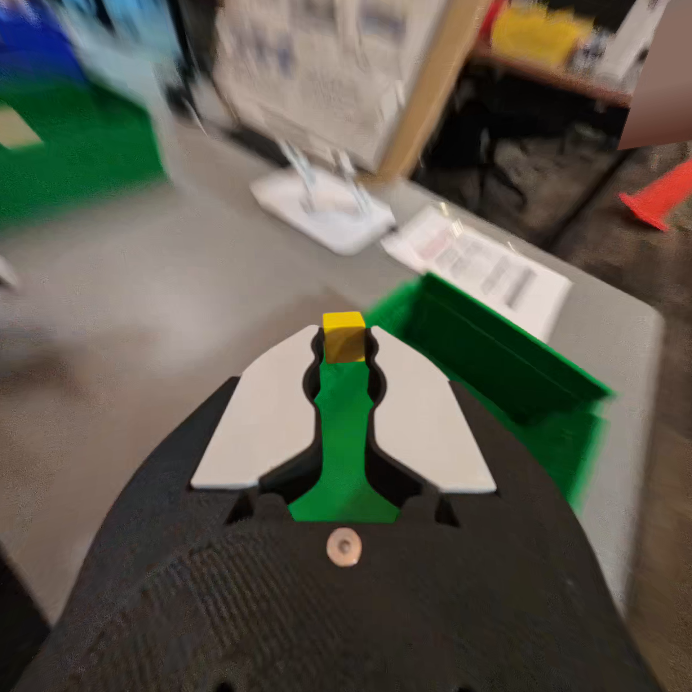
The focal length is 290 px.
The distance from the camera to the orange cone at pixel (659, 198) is 79.4 in.
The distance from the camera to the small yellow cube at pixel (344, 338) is 5.6 in.
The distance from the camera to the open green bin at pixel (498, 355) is 12.4 in.
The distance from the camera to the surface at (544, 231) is 75.8 in.
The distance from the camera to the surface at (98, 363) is 12.4 in.
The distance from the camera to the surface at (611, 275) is 68.8 in.
